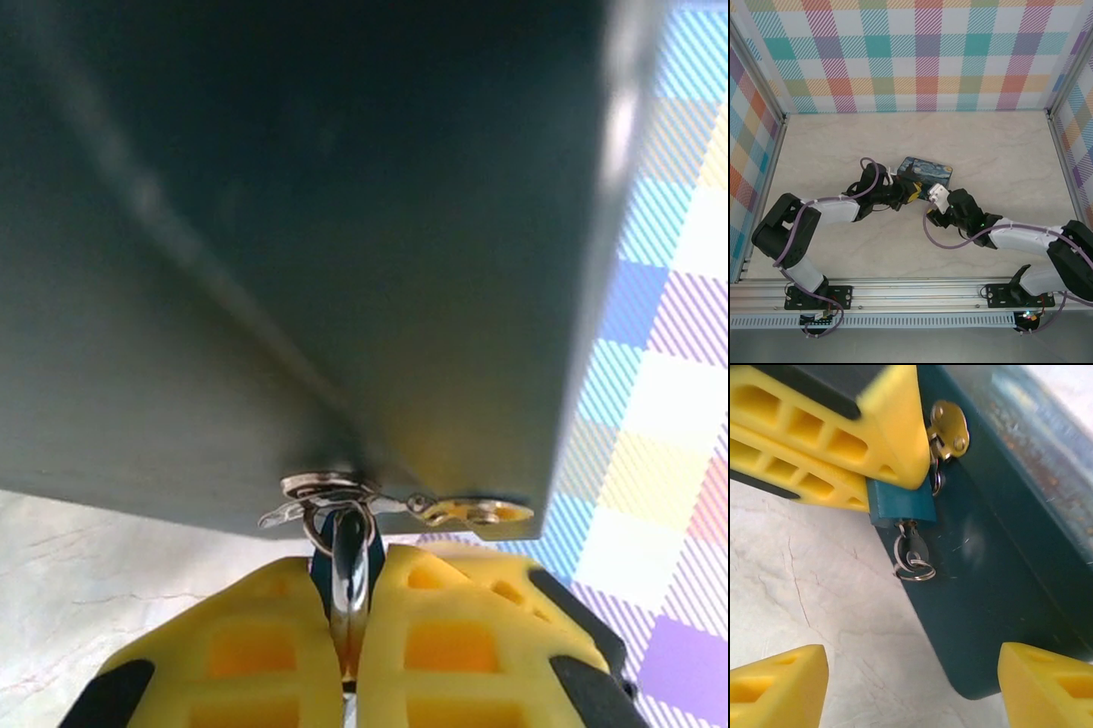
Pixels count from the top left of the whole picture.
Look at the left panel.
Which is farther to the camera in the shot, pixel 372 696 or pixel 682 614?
pixel 682 614

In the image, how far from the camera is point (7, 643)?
0.15m

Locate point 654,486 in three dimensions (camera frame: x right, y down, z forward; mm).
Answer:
(305, 128, 632)

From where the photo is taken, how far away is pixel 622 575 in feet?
2.10

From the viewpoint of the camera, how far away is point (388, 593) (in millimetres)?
77

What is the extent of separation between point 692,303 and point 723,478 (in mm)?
180

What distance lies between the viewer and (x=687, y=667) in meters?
0.62

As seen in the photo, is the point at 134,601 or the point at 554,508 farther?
the point at 554,508

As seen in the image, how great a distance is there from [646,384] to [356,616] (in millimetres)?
641

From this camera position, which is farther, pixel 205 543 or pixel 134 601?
pixel 205 543

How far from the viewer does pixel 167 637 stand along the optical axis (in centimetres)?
6.5

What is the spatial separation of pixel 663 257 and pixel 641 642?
0.41 m

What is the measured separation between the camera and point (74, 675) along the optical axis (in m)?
0.18

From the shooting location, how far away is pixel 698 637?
2.019 ft

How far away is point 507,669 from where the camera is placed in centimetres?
6.1

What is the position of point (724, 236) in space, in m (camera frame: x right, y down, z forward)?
(0.367, -0.131, 0.615)

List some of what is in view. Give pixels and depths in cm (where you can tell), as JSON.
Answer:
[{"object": "silvery shackle", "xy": [347, 554], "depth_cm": 7.6}, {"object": "hasp", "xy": [474, 511]}]
